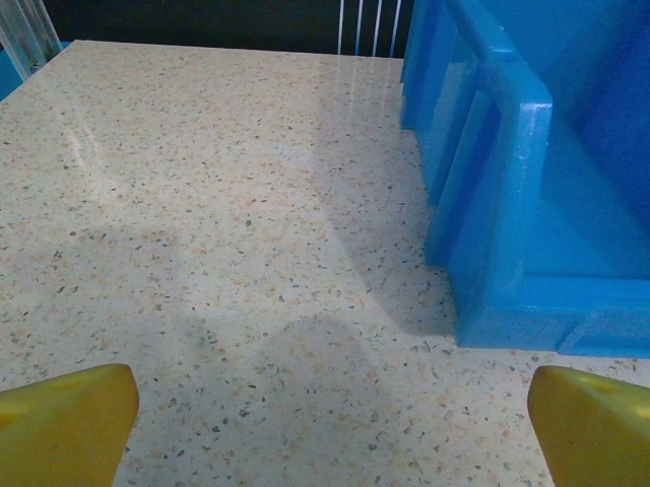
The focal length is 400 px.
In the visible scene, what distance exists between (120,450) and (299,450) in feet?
0.265

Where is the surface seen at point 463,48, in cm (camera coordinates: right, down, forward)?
(6.0, -8.5, 17.1)

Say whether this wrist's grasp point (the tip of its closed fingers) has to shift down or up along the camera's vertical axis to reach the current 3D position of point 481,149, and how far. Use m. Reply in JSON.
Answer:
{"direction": "up", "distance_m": 0.069}

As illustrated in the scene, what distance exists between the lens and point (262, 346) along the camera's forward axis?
181mm

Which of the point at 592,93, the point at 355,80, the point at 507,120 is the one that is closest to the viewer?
the point at 507,120

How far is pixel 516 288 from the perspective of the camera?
0.135 m

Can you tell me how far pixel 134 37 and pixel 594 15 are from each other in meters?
0.424

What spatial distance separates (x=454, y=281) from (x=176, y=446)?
5.63 inches

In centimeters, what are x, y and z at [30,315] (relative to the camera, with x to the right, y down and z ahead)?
(-14.0, 3.4, 18.6)

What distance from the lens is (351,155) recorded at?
283 mm

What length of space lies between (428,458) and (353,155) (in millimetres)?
197

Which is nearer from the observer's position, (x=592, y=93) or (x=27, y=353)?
(x=27, y=353)

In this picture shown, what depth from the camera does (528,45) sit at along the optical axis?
0.932 ft

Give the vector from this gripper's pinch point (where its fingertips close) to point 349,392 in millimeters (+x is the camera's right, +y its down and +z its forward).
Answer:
(9, 29, 75)

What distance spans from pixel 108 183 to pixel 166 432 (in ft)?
0.554

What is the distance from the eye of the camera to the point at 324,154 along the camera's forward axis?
0.927ft

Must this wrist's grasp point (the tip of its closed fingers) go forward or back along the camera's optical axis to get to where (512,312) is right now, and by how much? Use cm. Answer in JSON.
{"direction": "forward", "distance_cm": 4.6}

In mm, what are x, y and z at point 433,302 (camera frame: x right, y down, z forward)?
(55, 30, 201)

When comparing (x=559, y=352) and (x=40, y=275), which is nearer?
(x=559, y=352)

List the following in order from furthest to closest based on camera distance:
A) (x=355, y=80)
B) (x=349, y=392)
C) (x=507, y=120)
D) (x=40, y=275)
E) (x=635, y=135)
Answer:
(x=355, y=80), (x=635, y=135), (x=40, y=275), (x=349, y=392), (x=507, y=120)

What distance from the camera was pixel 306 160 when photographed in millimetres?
277

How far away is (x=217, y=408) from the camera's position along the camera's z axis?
0.162 meters

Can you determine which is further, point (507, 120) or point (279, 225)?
point (279, 225)

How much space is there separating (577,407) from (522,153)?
7.7cm

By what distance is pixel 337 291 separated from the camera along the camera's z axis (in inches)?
8.00

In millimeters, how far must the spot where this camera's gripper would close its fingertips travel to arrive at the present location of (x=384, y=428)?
81

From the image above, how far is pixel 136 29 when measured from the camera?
41.5 cm
